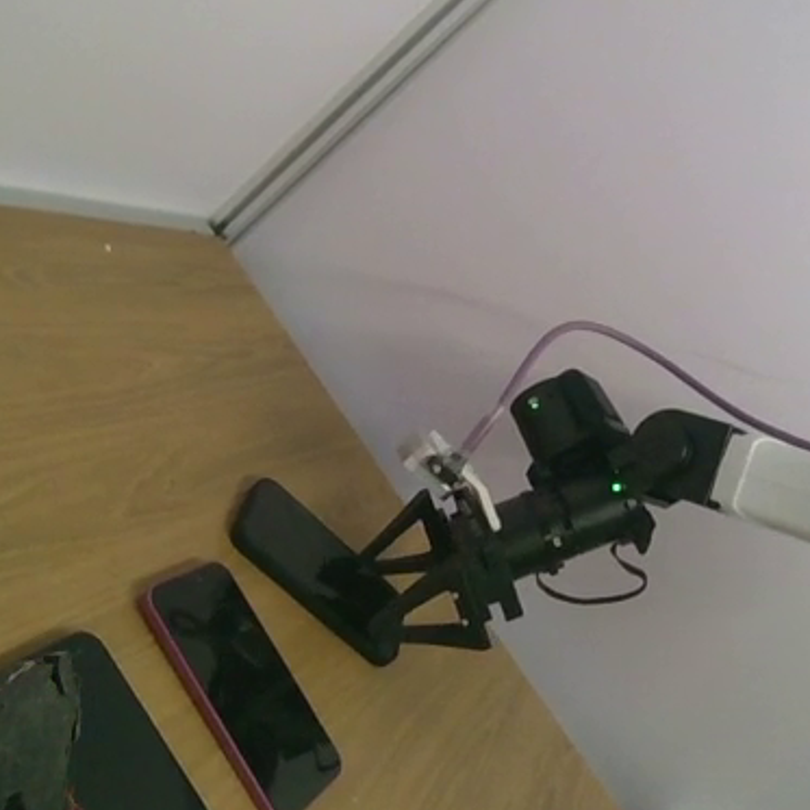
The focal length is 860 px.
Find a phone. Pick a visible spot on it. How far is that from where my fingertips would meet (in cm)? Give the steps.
Where the fingertips would meet: at (468, 709), depth ≈ 9.5 cm
Phone: at (239, 682), depth ≈ 47.1 cm
Ahead = object depth − fingertip depth = 47.1 − 9.5 = 37.6 cm
Right of the fingertips ≈ -12.4 cm
Down from the fingertips ≈ 12.0 cm
Straight-line distance = √(ahead² + right² + down²) = √(37.6² + (-12.4)² + 12.0²) = 41.4 cm
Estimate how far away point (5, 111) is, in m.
0.56
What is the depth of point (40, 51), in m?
0.53
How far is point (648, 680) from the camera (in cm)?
79.9
